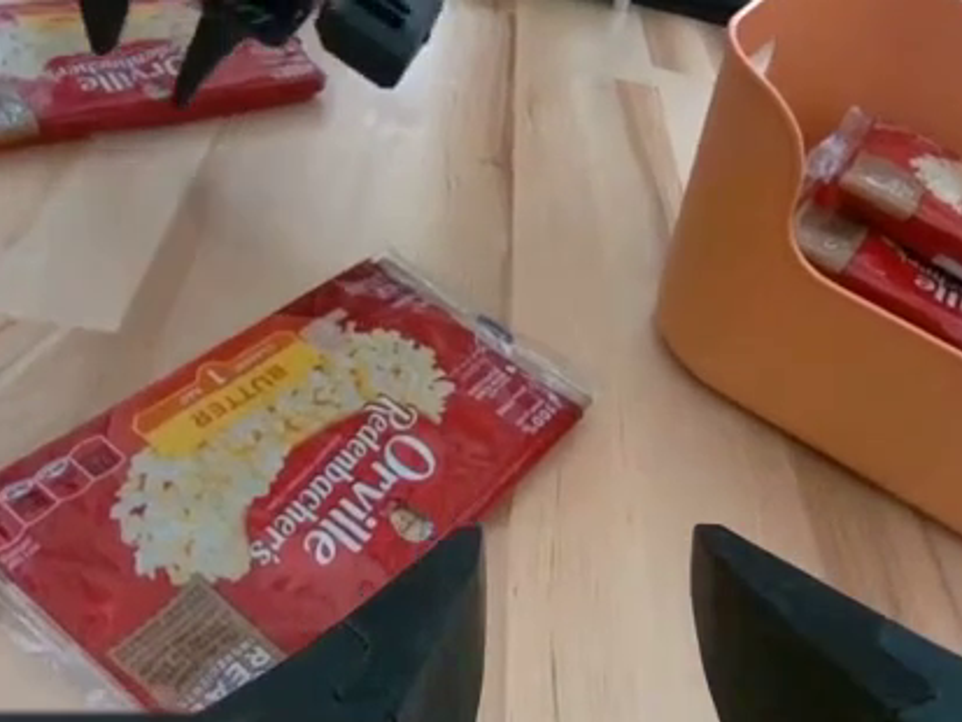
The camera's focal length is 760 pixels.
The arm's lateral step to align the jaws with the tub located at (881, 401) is four inches right.
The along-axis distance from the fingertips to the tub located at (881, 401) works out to six inches.
